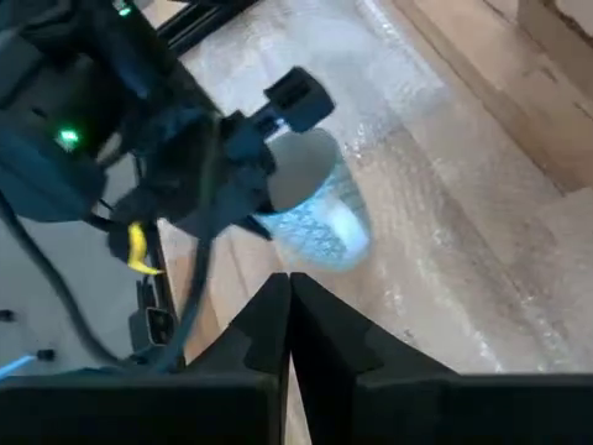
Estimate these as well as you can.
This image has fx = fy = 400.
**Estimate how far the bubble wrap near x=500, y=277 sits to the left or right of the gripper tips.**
right: 19 cm

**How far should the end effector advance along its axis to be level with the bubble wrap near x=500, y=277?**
about 19 cm

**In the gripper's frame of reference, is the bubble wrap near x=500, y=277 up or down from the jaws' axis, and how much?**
down: 10 cm

